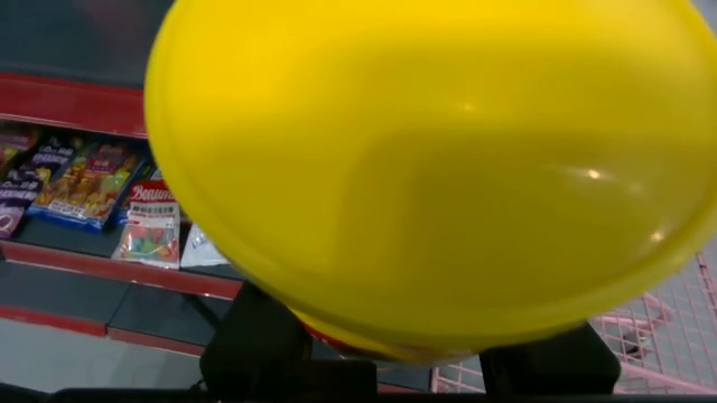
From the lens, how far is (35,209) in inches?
27.02

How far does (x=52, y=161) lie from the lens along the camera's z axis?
76.6 centimetres

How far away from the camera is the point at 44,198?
0.694m

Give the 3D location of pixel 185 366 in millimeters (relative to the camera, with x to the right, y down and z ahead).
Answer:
(-457, 441, 982)

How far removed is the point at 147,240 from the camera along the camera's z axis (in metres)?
0.660

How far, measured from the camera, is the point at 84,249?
2.186 feet

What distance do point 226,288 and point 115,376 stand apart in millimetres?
606

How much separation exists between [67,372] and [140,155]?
2.242 ft

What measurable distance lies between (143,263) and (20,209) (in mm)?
282

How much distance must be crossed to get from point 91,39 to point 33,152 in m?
0.654

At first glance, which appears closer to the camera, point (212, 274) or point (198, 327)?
point (212, 274)

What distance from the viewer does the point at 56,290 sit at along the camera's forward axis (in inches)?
41.01

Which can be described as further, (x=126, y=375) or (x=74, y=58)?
(x=126, y=375)

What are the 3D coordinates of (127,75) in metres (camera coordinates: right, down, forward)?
(-0.186, -0.103, 0.297)

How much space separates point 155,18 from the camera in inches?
13.81

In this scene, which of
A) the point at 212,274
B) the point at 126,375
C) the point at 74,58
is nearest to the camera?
the point at 74,58

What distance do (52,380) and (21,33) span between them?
1025 millimetres

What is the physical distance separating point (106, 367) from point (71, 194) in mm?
557

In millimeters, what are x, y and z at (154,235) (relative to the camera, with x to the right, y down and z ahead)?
(-364, 60, 661)

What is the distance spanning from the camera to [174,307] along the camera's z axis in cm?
101.2

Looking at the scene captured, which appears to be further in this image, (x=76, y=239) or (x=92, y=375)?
(x=92, y=375)

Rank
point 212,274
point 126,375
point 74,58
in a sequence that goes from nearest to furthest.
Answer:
point 74,58 < point 212,274 < point 126,375

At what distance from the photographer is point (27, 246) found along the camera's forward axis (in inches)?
26.52
